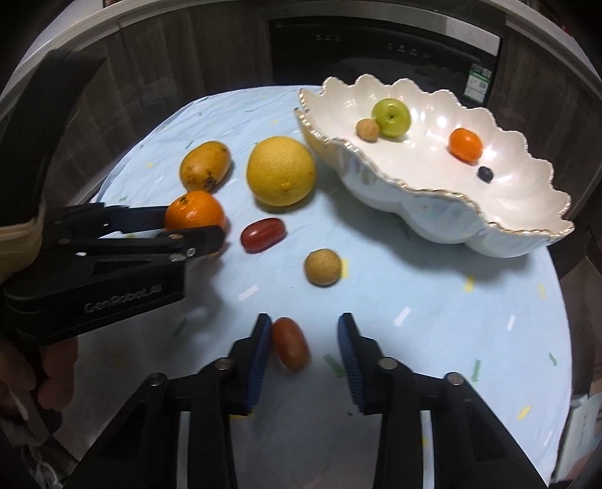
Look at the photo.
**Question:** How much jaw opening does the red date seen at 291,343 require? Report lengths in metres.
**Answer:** About 0.018 m

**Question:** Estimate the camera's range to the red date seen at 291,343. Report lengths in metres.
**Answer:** About 0.110 m

